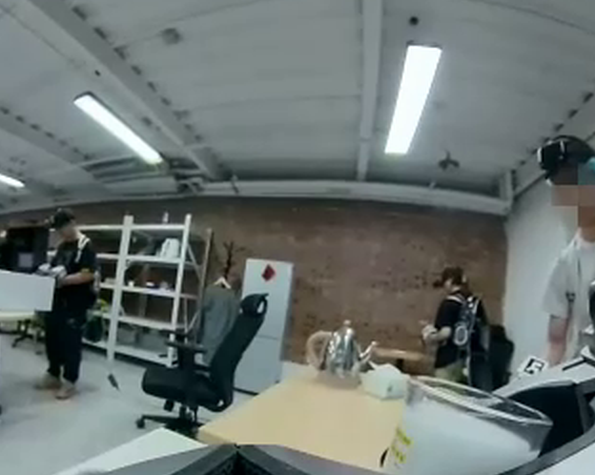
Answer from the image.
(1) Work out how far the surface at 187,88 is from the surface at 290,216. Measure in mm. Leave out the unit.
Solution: 1947
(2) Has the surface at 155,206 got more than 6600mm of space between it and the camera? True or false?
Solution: false
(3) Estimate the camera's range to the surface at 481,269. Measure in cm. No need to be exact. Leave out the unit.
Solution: 337
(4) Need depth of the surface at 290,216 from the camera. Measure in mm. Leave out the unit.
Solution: 3808
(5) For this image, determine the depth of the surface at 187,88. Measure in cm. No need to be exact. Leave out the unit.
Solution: 246
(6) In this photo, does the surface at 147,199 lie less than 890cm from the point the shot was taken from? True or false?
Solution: true
